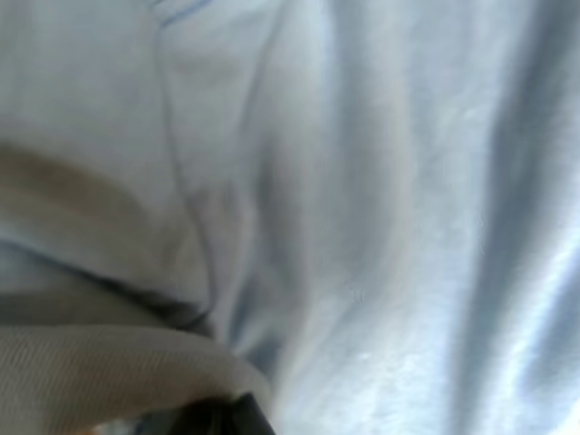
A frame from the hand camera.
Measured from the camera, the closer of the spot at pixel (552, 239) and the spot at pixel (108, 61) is the spot at pixel (108, 61).
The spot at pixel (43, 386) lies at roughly 9.7 cm from the camera.
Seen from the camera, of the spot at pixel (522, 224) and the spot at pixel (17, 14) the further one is the spot at pixel (522, 224).
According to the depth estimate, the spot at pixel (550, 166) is 14.1 cm from the camera.
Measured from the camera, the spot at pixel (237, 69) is 10.9 cm away.
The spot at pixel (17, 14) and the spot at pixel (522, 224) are 13.6 cm apart.
